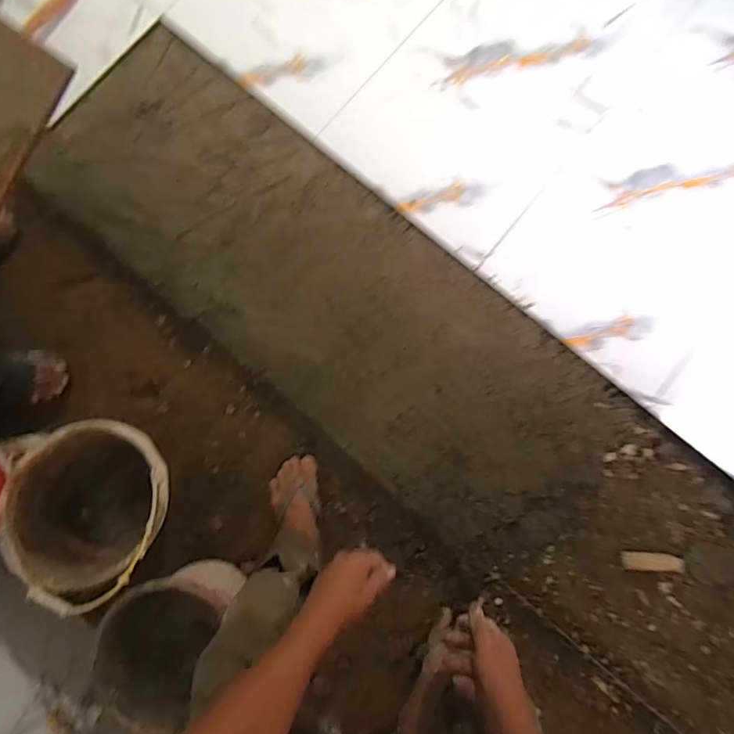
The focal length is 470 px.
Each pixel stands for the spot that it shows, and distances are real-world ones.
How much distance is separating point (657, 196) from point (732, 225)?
7.36 inches

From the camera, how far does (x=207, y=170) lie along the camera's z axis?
1.087 metres

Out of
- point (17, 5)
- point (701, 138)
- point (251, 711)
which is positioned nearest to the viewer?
point (251, 711)

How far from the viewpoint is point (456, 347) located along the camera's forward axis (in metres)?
1.078

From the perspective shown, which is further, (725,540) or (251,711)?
(725,540)

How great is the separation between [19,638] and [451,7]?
1645 millimetres

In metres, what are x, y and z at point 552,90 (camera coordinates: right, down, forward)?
(0.457, -0.680, 1.034)

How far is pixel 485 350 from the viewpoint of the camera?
107.5 cm

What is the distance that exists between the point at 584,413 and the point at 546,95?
2.526 feet

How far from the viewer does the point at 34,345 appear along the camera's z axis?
3.830 feet

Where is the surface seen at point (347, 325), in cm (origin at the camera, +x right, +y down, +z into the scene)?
(-3.9, -10.5, 108.3)

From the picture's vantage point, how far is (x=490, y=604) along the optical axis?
1.114 meters

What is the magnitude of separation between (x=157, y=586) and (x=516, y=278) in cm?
93.9

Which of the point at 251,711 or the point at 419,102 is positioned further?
the point at 419,102

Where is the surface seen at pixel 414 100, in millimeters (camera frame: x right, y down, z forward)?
(122, -672, 1094)

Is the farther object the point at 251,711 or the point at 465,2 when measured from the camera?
the point at 465,2

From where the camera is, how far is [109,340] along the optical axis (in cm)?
117.3

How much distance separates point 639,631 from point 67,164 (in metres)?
1.667

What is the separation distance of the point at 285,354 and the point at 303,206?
34.7cm

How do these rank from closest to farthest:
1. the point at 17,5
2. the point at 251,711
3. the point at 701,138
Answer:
the point at 251,711, the point at 701,138, the point at 17,5

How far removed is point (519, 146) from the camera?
109.6 centimetres

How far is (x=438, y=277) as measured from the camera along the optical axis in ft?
3.585

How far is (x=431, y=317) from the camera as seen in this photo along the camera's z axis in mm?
1079
